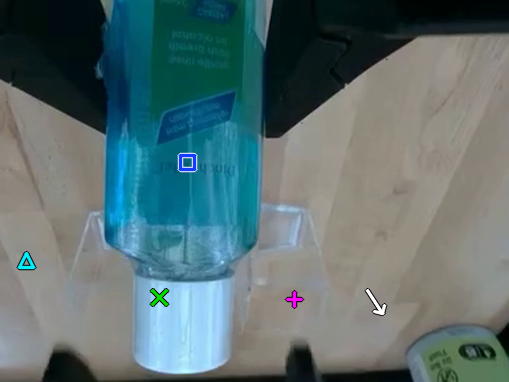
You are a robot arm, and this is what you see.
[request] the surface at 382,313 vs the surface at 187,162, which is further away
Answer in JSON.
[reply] {"value": "surface at 382,313"}
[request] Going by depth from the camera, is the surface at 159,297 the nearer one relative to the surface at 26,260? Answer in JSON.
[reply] {"value": true}
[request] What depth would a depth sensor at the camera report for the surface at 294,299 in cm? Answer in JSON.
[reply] {"value_cm": 44.1}
